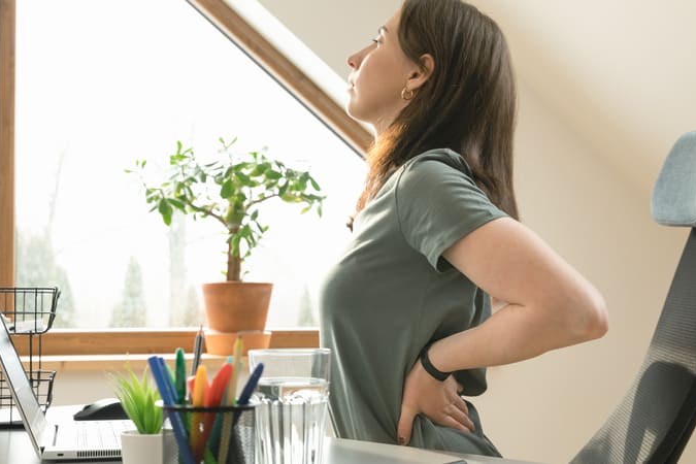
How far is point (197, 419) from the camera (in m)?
0.755
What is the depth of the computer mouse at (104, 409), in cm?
153.6
